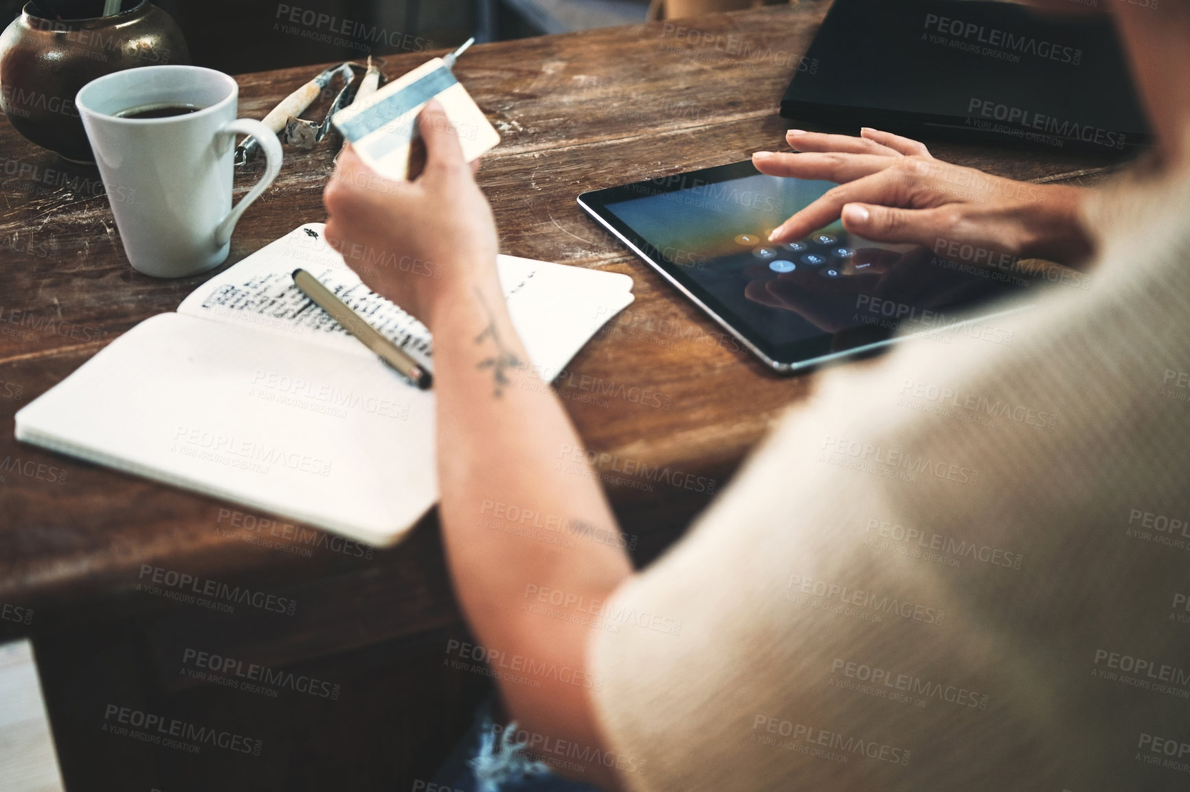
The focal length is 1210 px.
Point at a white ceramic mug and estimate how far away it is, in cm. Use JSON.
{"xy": [173, 163], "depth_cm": 54.2}
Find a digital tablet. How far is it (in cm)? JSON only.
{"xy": [803, 273], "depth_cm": 57.8}
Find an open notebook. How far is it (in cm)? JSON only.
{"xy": [293, 390], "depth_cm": 48.8}
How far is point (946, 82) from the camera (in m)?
0.76
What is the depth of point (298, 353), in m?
0.51
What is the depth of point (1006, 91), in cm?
74.6
